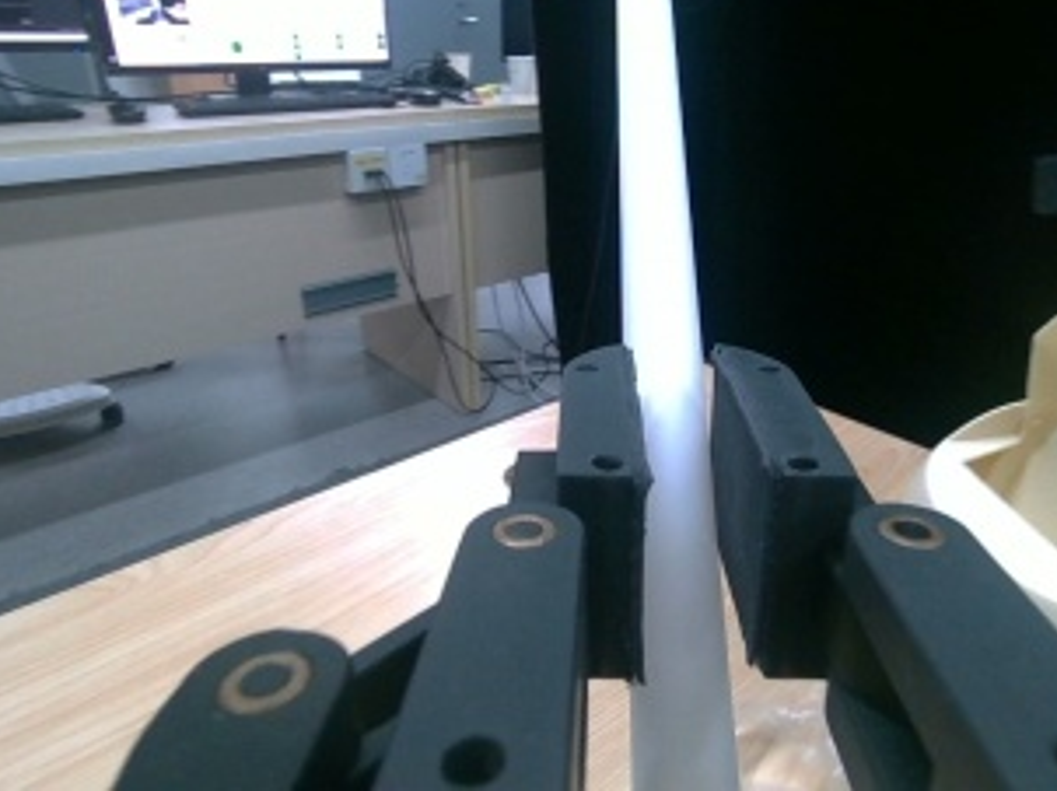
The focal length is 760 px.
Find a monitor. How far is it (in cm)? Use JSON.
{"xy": [253, 15], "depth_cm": 161.2}
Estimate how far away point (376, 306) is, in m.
1.64
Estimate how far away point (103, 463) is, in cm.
168.2
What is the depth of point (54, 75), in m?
1.79
